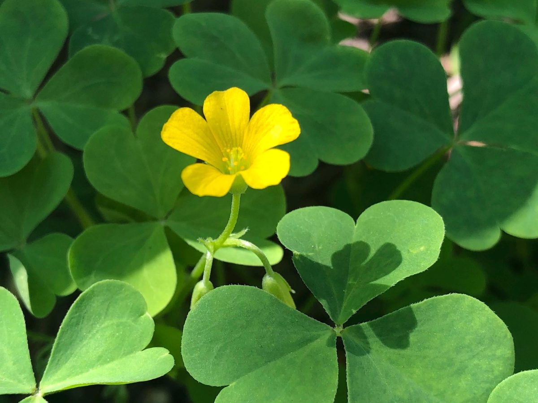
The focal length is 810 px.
What's the distance from my viewpoint to the yellow petal at column 227, row 116?
Answer: About 7.9 cm
I need the actual distance from the yellow flower at column 232, row 143 to the green leaflet at column 359, row 250, not the on-screen one.
Answer: About 1.7 cm
Based on this photo, what's the distance between the yellow petal at column 227, row 116 and the clover leaf at column 158, row 210?
Answer: About 1.9 cm
Depth of the clover leaf at column 158, row 210 from the viewer?
Answer: About 9.4 cm
What's the camera depth reading for the dark green leaf at column 89, row 93?
Answer: About 9.6 cm
Is the separation between the green leaflet at column 359, row 250 and the camera under 20 cm? Reply YES or NO.
Answer: YES
